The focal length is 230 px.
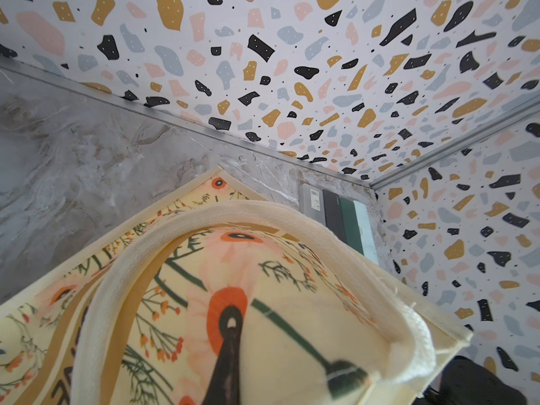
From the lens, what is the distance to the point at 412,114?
0.64 metres

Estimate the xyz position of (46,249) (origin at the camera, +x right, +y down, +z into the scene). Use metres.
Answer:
(-0.313, 0.061, 0.282)

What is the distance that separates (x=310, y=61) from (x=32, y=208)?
1.703 ft

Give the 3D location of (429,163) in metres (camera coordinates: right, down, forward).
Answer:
(0.528, -0.121, 0.831)

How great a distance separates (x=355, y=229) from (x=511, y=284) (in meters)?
0.40

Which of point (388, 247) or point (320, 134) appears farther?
point (388, 247)

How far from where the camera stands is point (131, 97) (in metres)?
0.45

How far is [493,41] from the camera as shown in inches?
19.57

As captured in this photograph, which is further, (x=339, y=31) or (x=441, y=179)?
(x=441, y=179)

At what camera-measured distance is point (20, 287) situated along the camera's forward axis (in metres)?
0.25

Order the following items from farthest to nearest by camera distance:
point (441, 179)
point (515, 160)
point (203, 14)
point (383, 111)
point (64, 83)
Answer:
point (441, 179) > point (515, 160) > point (383, 111) > point (64, 83) > point (203, 14)

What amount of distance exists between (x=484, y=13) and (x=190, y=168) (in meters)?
0.58

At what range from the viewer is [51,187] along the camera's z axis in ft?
1.01

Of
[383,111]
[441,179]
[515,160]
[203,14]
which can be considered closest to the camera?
[203,14]

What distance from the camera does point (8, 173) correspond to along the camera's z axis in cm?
28.4

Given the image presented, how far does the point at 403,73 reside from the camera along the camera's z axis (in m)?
0.52

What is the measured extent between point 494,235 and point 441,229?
0.12 m

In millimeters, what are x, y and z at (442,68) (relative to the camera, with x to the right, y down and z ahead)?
(356, -262, 529)

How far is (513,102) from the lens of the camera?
66.6 centimetres

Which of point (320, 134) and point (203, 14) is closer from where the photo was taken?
point (203, 14)

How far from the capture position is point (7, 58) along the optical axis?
340mm

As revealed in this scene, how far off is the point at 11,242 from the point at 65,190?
0.300 ft

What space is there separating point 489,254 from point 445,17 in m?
0.59
